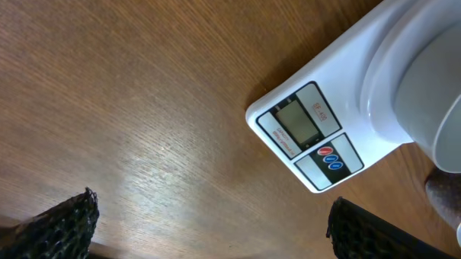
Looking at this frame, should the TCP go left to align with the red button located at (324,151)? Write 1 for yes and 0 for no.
0
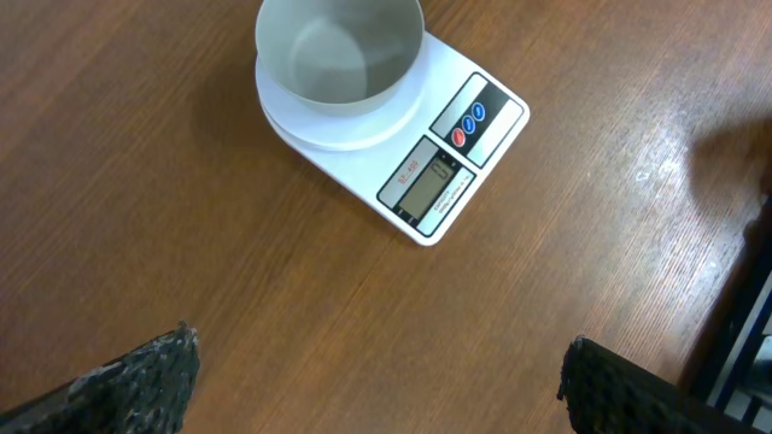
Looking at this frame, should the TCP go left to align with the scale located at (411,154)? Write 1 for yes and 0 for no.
0
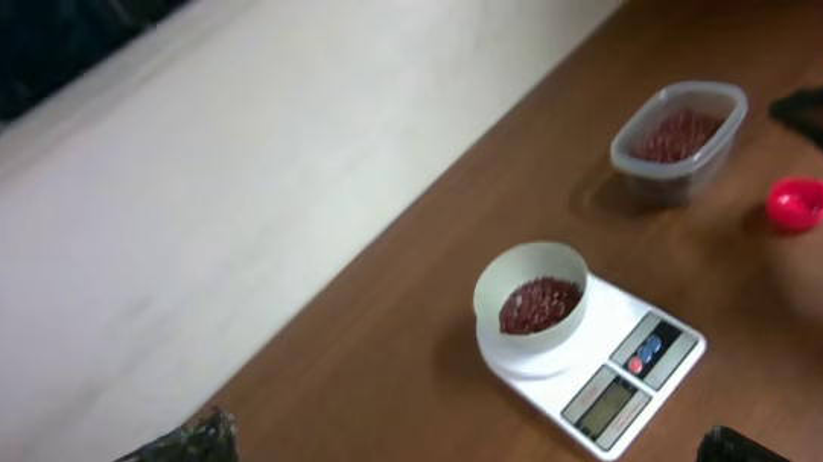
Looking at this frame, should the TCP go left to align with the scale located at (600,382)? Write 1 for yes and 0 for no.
0
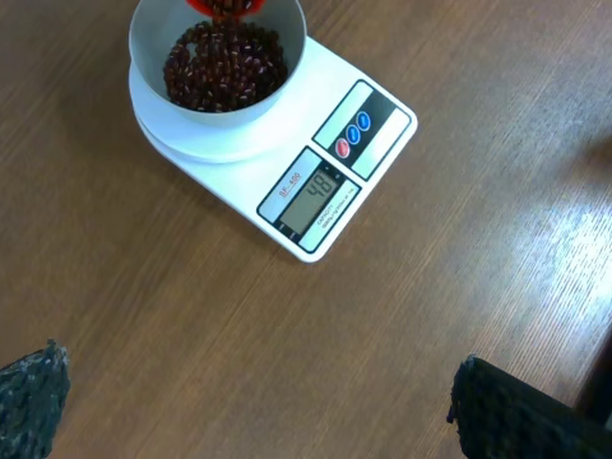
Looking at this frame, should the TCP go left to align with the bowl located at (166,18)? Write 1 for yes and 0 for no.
1
